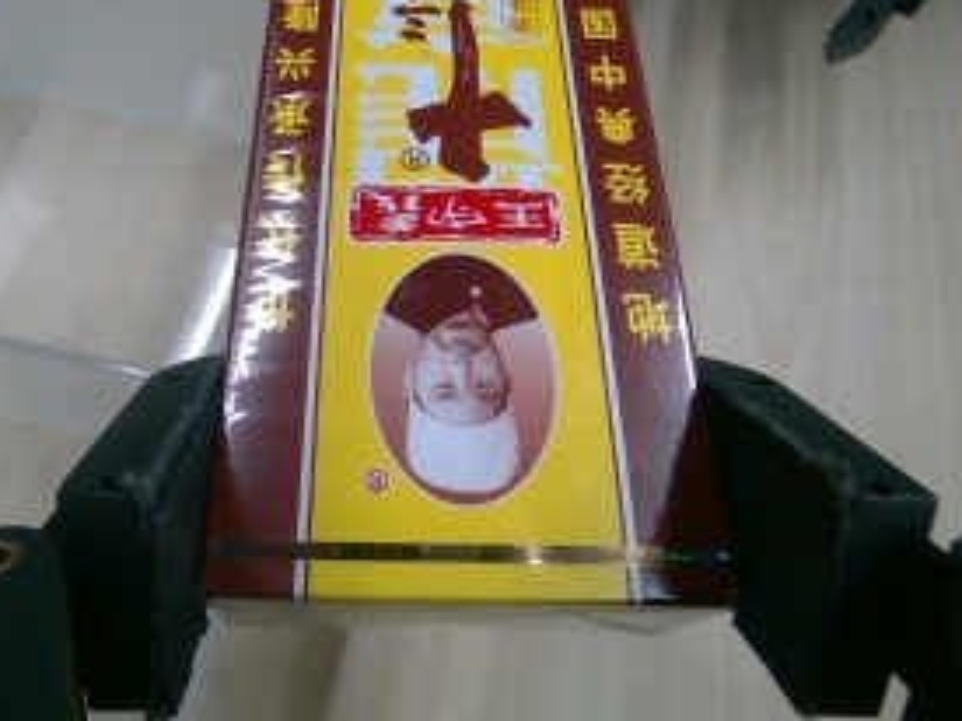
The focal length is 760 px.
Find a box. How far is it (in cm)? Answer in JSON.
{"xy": [467, 456], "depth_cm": 7.6}
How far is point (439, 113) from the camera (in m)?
0.094
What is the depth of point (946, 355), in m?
0.219
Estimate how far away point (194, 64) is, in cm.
22.2
